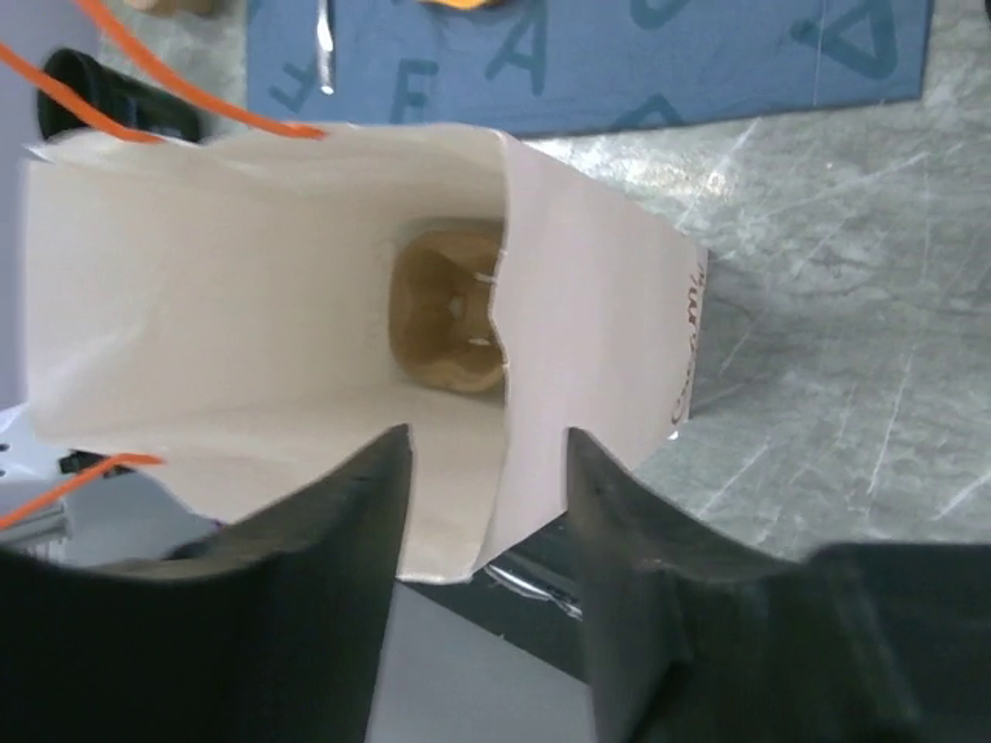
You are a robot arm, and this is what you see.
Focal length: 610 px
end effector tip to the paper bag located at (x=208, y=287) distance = 0.207 m
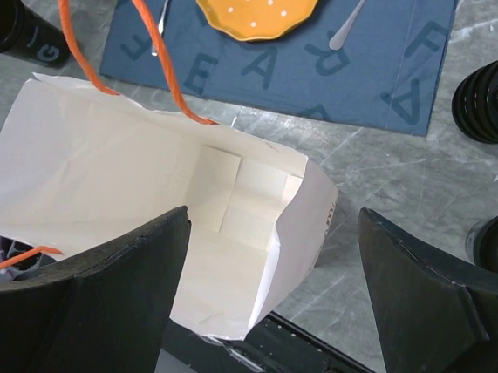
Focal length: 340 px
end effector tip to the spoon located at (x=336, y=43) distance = 0.376 m
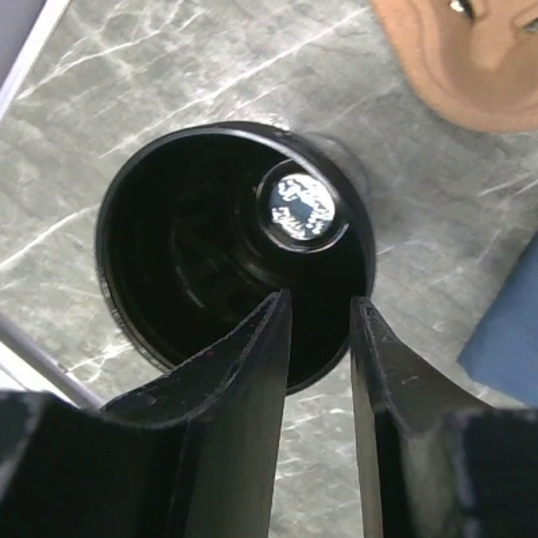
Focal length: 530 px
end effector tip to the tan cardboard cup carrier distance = 0.140 m
